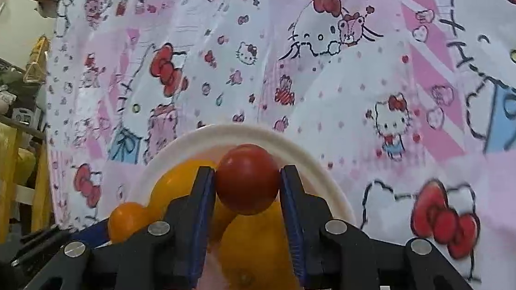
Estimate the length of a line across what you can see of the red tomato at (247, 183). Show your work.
Physical span ~ 3.1 cm
Endpoints: (245, 144), (249, 214)
Span in pixels = sqrt((249 - 245)**2 + (214 - 144)**2) = 70 px
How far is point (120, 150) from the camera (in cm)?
26.4
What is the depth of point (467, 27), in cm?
13.6
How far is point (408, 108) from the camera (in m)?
0.150
